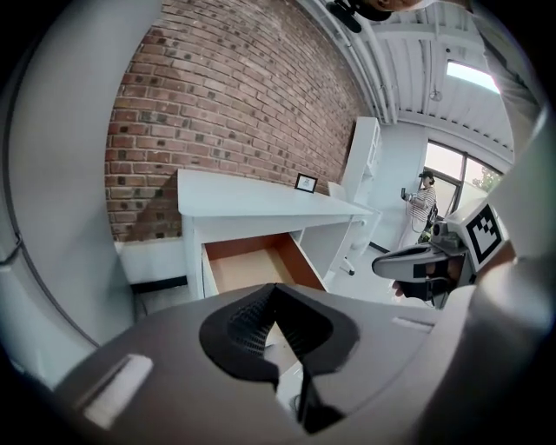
Pick the nearer of the point at (261, 335) and the point at (311, 250).
A. the point at (311, 250)
B. the point at (261, 335)

B.

how far apart the point at (354, 310) and the point at (261, 335)
A. 10.5 inches
B. 2.8 inches
C. 20.3 inches
D. 5.4 inches

B.

Is the point at (354, 310) farther from the camera than the point at (281, 213)?
A. Yes
B. No

B.

Distance of the point at (332, 299) relative to the point at (311, 250)?
A. 162.0 inches
B. 18.2 inches
C. 37.7 inches
D. 78.2 inches

C.

Find how much deeper the point at (393, 235) is than the point at (332, 299) in this image.
A. 34.1 inches
B. 83.7 inches
C. 131.1 inches
D. 53.4 inches

B.

how far away is the point at (256, 188) from the camera in this shot
A. 16.9 inches
B. 8.2 inches
C. 3.9 inches

A.

